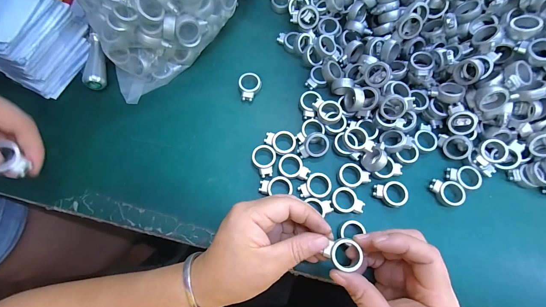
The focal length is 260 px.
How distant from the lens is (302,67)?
1.045 feet

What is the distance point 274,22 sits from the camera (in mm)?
333

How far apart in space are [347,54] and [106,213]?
0.317m

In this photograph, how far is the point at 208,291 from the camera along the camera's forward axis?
0.644ft

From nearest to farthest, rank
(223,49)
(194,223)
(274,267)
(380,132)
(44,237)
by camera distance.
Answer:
1. (274,267)
2. (194,223)
3. (380,132)
4. (223,49)
5. (44,237)

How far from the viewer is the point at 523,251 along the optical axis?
26.6cm

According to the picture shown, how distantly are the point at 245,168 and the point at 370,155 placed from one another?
0.445ft

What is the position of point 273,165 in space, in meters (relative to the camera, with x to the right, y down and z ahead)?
(0.000, 0.012, 0.277)

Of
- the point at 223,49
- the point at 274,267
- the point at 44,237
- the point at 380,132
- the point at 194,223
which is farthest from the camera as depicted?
the point at 44,237

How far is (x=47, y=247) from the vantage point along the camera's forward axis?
1.288 feet

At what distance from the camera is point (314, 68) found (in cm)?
30.7

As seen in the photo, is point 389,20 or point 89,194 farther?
point 389,20

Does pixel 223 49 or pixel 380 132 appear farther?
pixel 223 49

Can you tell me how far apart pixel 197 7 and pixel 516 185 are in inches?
15.10

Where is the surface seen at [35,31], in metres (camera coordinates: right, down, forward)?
(-0.229, -0.117, 0.249)

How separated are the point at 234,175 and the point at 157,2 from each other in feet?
0.585

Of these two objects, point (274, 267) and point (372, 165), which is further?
point (372, 165)

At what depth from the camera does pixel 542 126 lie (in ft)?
0.872

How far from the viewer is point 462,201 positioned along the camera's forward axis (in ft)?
0.877

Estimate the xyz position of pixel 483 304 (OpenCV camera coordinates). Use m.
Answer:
(0.205, 0.147, 0.252)

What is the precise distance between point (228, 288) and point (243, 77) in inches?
8.61

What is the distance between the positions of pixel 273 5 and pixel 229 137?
0.621 feet

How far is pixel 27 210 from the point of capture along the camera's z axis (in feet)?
1.088
